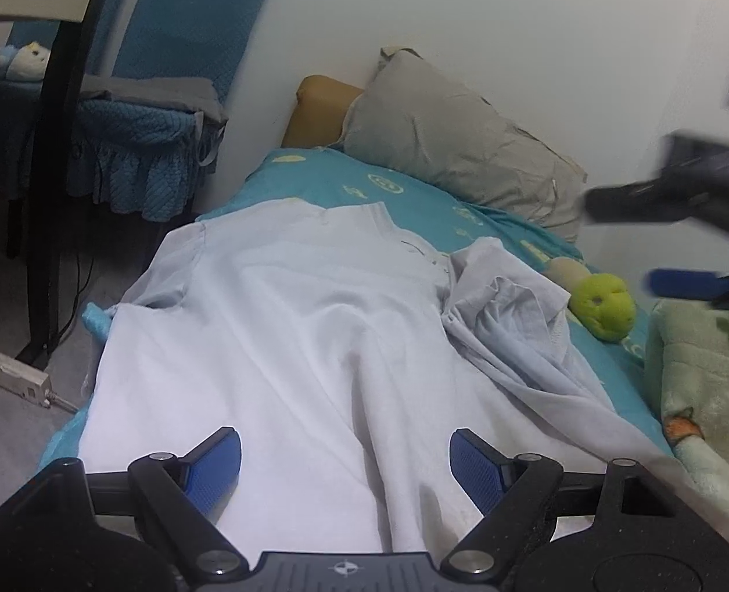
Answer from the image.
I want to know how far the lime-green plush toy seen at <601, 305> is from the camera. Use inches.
23.9 in
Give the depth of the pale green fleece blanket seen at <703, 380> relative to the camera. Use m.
0.374 m
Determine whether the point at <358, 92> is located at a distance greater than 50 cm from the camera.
yes
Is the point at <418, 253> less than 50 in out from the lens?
yes
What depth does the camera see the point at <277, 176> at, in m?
0.629 m
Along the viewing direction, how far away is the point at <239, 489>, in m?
0.140 m
